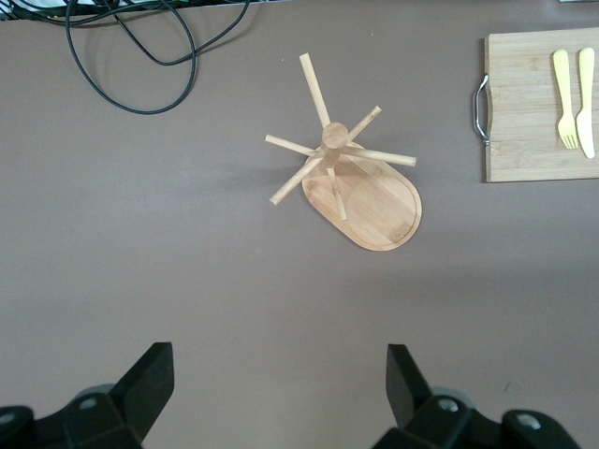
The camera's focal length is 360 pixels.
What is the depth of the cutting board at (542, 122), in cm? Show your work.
True size: about 23.6 cm
Edges: (541, 31), (543, 178)
Apparent size = sqrt((543 - 541)^2 + (178 - 31)^2) = 147 px
Distance = focal length * true size / apparent size = 360 * 23.6 / 147 = 57.8 cm
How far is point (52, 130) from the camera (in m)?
0.633
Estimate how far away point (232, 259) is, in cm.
63.8
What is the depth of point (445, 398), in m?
0.111
